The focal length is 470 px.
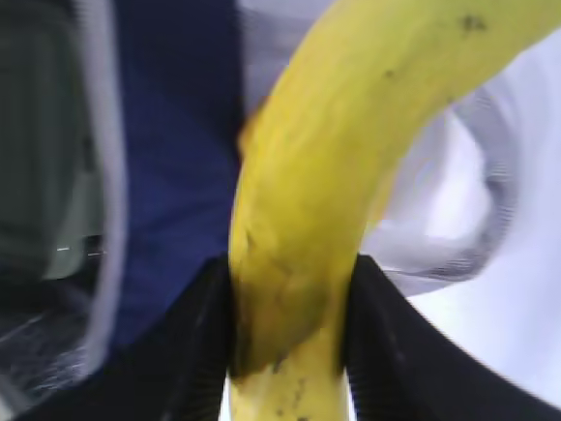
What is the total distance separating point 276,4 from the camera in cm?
23.3

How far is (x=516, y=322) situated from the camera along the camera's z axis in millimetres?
220

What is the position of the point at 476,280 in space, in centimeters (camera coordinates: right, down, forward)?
(9.2, 3.3, 22.3)

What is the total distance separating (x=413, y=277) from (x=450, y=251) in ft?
0.075

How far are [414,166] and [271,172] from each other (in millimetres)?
143

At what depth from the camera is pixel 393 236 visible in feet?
0.775

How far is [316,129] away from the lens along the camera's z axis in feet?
0.307

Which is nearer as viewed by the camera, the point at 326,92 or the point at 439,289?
the point at 326,92

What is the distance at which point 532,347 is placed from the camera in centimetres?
21.9

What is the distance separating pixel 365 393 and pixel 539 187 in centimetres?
14.9

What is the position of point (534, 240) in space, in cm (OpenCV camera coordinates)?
(11.2, 1.3, 20.9)

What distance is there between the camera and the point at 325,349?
113 mm

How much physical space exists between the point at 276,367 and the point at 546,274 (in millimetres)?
153

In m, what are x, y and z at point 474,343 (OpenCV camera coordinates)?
(0.093, 0.064, 0.231)

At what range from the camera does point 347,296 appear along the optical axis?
106 millimetres

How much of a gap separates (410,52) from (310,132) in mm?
25

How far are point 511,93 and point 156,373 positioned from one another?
186 millimetres

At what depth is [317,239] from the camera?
0.101 metres

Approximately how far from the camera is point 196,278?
0.105 m

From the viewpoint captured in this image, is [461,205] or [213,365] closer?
[213,365]

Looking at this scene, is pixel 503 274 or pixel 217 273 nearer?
pixel 217 273
